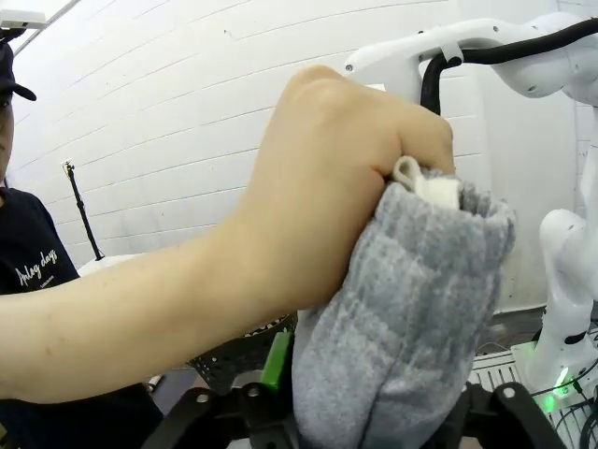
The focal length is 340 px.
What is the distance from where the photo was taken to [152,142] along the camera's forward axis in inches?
71.15

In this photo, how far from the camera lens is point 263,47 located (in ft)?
4.962

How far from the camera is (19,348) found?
14.1 centimetres

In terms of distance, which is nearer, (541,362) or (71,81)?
(541,362)

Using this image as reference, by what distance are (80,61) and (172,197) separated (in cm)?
114.0

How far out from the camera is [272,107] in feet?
5.306

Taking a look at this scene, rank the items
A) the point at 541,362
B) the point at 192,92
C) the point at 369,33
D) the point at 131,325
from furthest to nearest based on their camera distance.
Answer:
the point at 192,92, the point at 369,33, the point at 541,362, the point at 131,325

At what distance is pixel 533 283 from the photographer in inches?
65.47

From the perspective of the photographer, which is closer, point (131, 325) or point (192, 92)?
point (131, 325)

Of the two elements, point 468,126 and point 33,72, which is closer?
point 468,126

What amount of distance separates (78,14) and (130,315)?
239.5 cm

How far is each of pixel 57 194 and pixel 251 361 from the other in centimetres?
241.0

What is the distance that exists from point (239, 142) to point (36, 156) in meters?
1.751

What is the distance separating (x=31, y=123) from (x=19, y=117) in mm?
186

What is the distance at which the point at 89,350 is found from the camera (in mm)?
141

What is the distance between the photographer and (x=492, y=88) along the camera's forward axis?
4.415 feet

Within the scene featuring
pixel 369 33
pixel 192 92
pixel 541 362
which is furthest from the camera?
pixel 192 92

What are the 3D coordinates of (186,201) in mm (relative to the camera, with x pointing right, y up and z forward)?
(-647, 161, 1892)

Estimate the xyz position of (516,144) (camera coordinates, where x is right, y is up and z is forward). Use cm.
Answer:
(109.4, 42.4, 141.3)

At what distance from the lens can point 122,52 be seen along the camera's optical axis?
1.626 meters

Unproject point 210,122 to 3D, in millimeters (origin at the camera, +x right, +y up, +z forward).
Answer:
(-463, 569, 1699)

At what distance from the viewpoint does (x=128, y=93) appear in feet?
5.640

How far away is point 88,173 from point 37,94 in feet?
2.598
